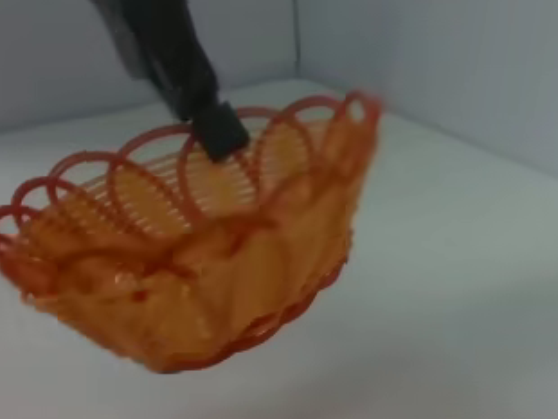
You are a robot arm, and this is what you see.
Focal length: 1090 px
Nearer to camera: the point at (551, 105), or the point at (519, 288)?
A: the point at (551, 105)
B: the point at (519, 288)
B
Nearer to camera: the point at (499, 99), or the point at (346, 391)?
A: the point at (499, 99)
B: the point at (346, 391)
B
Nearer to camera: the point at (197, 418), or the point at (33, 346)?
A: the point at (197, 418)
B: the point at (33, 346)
A
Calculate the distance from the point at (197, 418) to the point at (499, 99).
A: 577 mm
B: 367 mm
B
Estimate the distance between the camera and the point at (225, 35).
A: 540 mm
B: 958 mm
B
